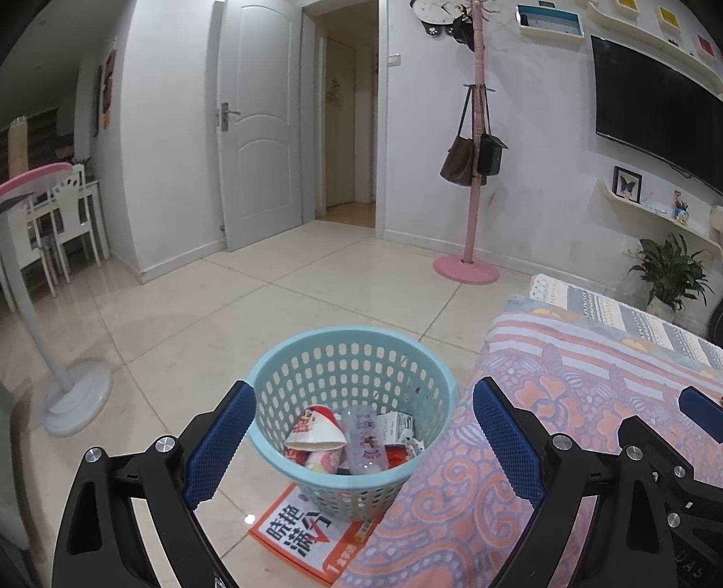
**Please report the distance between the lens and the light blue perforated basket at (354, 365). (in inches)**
The light blue perforated basket at (354, 365) sits about 19 inches away.

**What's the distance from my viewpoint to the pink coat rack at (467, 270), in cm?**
Depth: 149 centimetres.

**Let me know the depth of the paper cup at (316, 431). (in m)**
It's roughly 0.41 metres from the lens.

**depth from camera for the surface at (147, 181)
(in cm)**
It's 128 centimetres away.

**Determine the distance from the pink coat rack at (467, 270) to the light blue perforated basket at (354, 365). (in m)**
Estimated: 1.19 metres.

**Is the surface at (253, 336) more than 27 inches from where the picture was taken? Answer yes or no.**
yes

